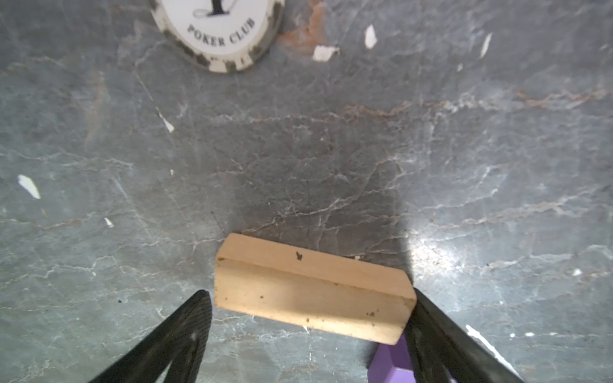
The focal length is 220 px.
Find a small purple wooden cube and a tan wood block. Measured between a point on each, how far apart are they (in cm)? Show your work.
Small purple wooden cube: pixel (390, 369), depth: about 9.3 cm
Tan wood block: pixel (282, 282), depth: about 7.7 cm
Gap across the image: about 6.2 cm
Depth gap = 9.3 - 7.7 = 1.6 cm
Distance = sqrt(gap across the image^2 + depth gap^2) = sqrt(6.2^2 + 1.6^2) = 6.4 cm
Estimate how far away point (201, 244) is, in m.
0.094
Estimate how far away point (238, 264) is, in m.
0.076
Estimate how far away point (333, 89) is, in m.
0.070
